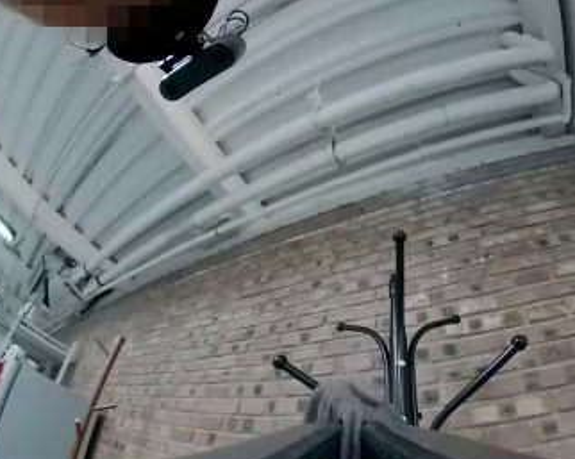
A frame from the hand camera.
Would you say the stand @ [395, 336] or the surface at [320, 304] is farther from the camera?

The surface at [320, 304] is further away.

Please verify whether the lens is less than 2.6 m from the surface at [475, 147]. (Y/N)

Y

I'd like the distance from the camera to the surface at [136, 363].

About 1.400 m.

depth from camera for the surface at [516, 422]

0.338 m or so.

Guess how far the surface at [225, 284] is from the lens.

It's roughly 1.424 m from the lens.

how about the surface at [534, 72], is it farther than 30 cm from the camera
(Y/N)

Y

